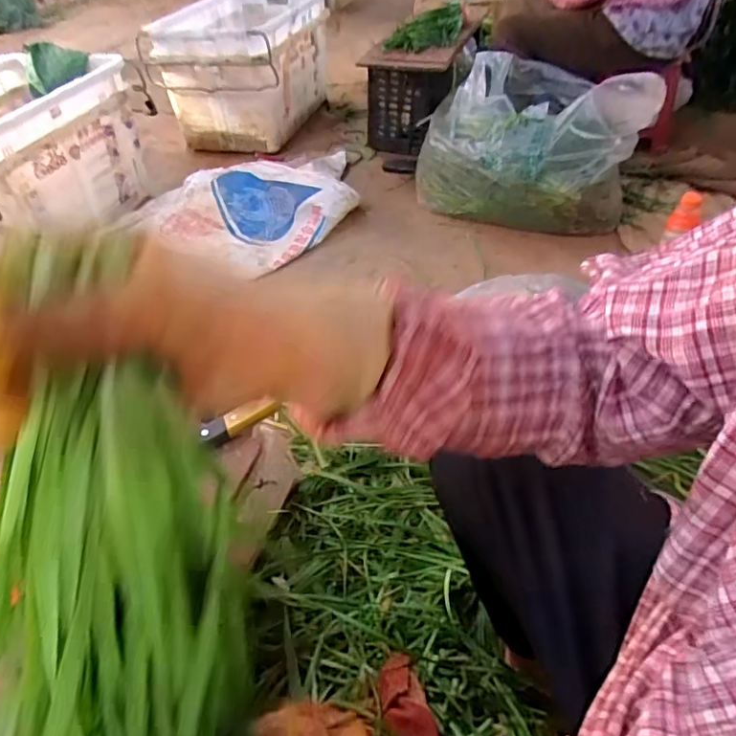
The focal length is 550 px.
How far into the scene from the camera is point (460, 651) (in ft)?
2.189

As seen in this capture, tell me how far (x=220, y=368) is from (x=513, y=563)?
427mm

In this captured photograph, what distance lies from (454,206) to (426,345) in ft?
4.312

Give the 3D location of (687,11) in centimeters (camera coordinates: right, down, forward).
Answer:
(81.8, -92.4, 140.0)

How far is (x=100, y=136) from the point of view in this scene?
55.43 inches

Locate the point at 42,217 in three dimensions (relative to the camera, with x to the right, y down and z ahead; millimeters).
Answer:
(-793, -368, 1269)

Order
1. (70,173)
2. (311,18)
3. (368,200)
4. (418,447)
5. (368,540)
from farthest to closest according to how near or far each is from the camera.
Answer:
1. (311,18)
2. (368,200)
3. (70,173)
4. (368,540)
5. (418,447)

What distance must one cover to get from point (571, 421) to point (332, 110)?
210.3 centimetres

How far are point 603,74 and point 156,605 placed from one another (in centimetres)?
173.8

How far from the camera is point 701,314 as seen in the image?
262 millimetres

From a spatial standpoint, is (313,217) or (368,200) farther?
(368,200)

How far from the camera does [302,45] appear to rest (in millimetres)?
1818

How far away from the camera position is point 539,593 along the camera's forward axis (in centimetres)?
55.3

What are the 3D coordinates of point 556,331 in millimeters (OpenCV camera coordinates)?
(105, -22, 314)

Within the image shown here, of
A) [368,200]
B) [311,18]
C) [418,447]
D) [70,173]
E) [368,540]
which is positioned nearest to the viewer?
[418,447]

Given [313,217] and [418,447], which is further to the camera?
[313,217]

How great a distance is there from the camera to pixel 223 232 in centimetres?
143.8

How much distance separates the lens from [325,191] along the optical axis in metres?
1.452

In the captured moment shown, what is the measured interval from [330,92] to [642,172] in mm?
1225

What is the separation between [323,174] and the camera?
4.972 feet

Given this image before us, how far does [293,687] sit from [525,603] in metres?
0.243

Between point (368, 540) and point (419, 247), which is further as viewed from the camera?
point (419, 247)

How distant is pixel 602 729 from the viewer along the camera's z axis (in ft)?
1.156
